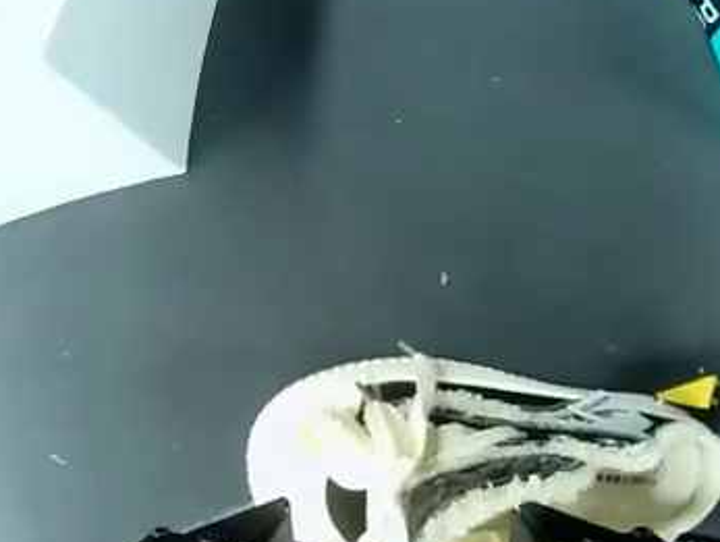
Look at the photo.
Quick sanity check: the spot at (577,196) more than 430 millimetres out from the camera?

no

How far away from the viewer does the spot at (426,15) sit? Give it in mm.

259 millimetres

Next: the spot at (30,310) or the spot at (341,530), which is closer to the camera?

the spot at (341,530)

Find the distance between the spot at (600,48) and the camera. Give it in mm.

251 millimetres

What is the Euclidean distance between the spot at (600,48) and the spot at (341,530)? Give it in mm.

341 millimetres

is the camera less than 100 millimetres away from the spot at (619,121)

no

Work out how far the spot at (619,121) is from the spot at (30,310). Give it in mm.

418 millimetres

